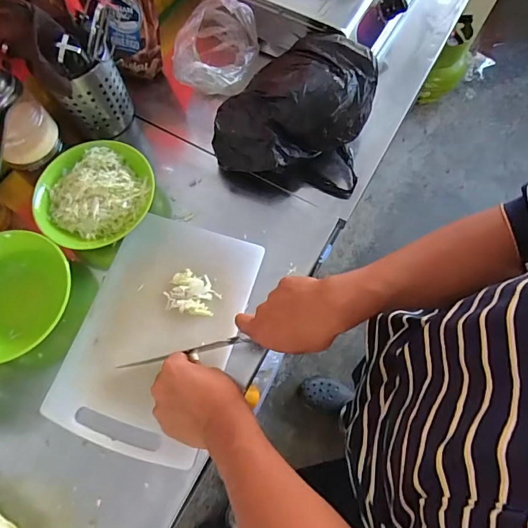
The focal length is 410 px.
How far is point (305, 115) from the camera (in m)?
0.584
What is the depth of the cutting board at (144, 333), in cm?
56.1
